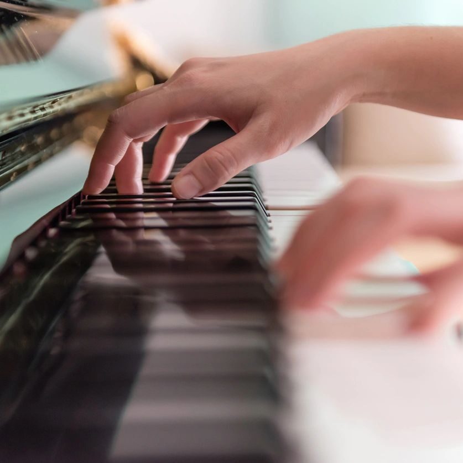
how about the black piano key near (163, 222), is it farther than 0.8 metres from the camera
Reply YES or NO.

NO

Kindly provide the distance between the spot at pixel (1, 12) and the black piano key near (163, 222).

0.125 metres

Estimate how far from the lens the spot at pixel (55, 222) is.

0.373 metres

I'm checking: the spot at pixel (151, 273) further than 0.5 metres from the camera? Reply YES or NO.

NO

